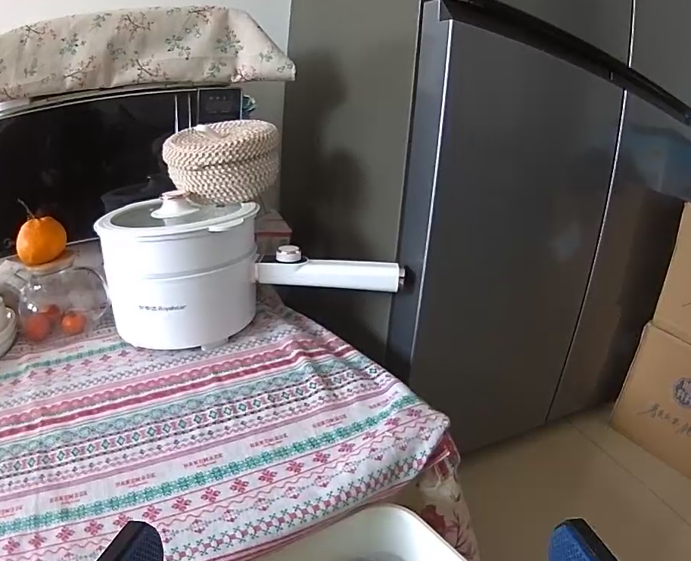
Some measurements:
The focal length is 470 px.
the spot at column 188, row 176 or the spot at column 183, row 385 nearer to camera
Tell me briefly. Going with the spot at column 183, row 385.
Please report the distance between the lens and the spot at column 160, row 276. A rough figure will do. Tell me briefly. Around 55 centimeters.
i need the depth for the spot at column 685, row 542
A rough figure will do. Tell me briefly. 64 centimeters.
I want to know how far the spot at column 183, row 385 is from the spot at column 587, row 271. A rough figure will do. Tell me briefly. Best guess: 74 centimeters.
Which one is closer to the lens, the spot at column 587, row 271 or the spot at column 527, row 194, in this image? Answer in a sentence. It looks like the spot at column 527, row 194 is nearer.
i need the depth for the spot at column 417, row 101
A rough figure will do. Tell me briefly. Somewhere near 61 centimeters.
